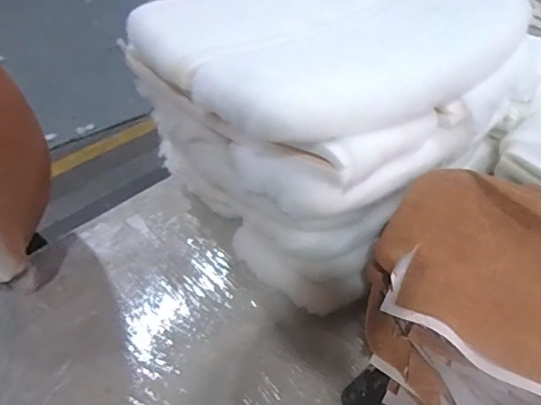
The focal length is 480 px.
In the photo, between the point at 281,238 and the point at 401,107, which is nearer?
the point at 401,107

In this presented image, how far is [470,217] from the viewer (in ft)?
1.93

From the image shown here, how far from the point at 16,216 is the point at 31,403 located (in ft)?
0.94

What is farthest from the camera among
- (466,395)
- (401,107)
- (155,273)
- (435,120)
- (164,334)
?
(155,273)

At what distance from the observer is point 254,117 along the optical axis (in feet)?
1.75

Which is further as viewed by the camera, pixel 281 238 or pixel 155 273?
pixel 155 273

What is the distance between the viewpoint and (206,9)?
0.76 metres

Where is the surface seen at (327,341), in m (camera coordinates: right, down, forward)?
(0.086, 0.204, 0.711)

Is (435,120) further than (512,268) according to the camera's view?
Yes

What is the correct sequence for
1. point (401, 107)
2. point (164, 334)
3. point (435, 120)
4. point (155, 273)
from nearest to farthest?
point (401, 107) → point (435, 120) → point (164, 334) → point (155, 273)

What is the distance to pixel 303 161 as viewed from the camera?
59.5 centimetres

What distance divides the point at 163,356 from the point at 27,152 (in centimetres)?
37.7

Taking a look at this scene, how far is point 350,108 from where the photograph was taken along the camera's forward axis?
0.54m

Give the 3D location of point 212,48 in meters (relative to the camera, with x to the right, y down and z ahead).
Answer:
(-0.073, -0.206, 0.663)

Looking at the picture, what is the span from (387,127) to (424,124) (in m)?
0.08

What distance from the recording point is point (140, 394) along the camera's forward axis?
718mm

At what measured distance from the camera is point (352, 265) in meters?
0.72

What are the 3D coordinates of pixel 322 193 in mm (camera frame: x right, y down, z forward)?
(65, -11, 587)

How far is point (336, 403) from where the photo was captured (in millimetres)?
648

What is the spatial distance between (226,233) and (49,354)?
0.33 m

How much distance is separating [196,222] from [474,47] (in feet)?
1.93

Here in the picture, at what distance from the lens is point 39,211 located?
2.967 feet

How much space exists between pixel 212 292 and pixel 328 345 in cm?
22.7
